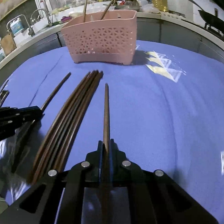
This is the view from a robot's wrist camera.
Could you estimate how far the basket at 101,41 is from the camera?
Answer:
about 7 inches
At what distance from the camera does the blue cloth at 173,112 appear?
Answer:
about 6 inches
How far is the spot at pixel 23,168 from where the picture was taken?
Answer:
about 4 inches
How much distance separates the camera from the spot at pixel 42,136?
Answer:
about 6 inches
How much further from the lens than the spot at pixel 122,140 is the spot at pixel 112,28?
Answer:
about 1 inch
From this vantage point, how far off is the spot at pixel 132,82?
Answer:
about 7 inches
